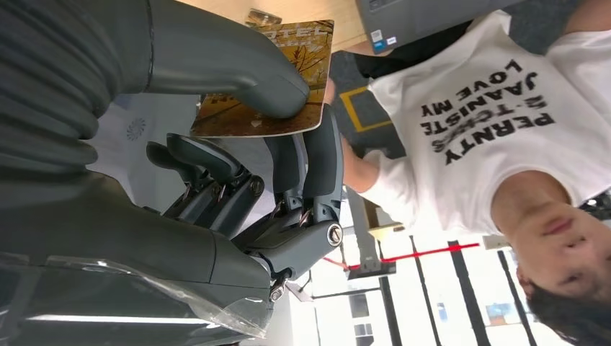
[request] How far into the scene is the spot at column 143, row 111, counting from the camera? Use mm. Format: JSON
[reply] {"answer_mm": 1146}
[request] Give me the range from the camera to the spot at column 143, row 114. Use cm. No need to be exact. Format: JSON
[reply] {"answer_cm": 114}
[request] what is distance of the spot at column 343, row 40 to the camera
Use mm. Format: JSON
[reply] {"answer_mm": 548}
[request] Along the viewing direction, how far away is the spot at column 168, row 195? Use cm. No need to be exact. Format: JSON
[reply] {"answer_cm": 104}
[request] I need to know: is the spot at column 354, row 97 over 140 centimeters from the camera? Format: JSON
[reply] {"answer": true}
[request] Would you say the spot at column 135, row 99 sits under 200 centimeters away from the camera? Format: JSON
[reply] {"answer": true}
